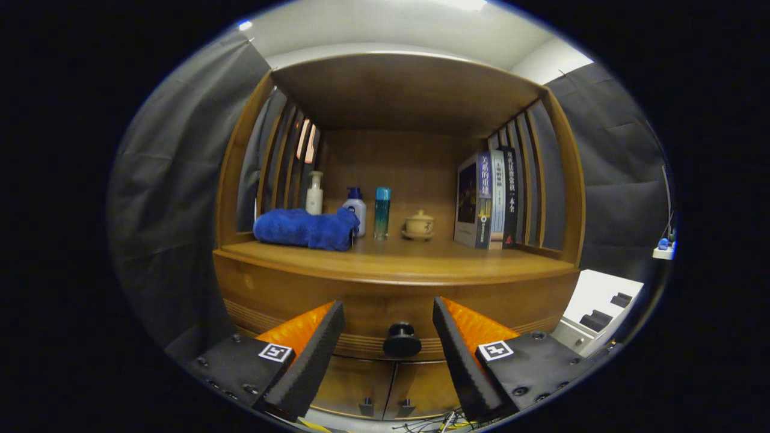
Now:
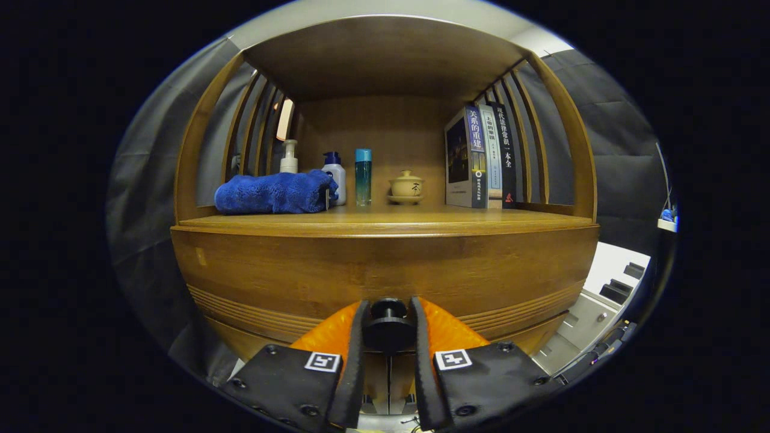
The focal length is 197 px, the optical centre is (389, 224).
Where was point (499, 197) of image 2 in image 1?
[500, 239]
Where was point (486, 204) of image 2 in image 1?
[488, 245]
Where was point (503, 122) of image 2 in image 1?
[511, 168]
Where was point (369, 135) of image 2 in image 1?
[388, 169]
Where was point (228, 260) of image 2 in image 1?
[276, 289]
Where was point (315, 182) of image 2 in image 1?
[346, 227]
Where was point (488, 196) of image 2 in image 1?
[490, 238]
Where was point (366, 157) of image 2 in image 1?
[385, 196]
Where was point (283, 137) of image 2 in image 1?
[307, 162]
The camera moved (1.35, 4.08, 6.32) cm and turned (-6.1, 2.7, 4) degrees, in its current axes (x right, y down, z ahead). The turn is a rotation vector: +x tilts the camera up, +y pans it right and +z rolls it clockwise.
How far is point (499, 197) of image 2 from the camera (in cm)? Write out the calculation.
Same point in image 1: (500, 239)
Lens distortion: too large to triangulate
Depth: about 34.9 cm
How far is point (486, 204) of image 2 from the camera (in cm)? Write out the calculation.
Same point in image 1: (488, 245)
Lens distortion: too large to triangulate
Depth: about 35.1 cm
